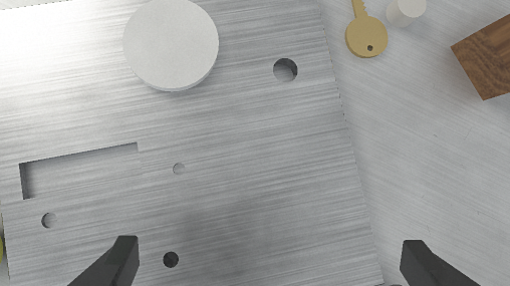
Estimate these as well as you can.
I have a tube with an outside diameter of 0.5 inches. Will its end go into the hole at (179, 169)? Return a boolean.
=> False
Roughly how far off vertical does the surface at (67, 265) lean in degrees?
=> 90
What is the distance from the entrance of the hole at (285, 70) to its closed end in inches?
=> 0.5
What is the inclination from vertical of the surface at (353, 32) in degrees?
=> 90
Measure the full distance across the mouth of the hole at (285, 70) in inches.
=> 0.6
